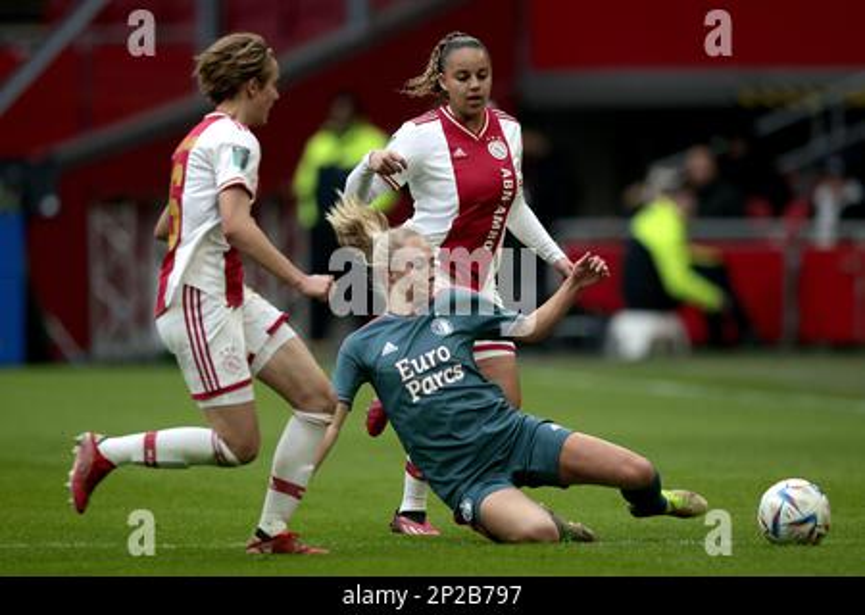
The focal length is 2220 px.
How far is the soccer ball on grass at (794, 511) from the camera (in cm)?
981.2
